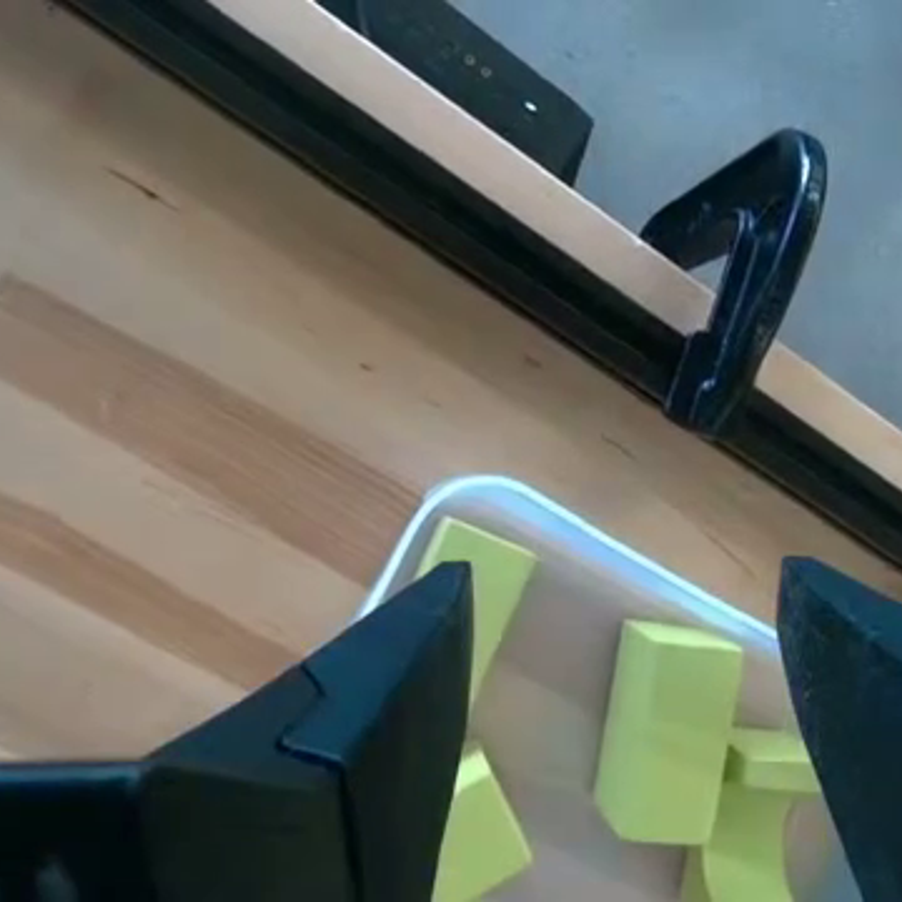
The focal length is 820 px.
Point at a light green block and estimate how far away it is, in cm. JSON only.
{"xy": [677, 672], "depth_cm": 24.9}
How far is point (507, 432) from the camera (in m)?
0.26
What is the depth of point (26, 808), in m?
0.04
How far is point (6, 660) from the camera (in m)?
0.23
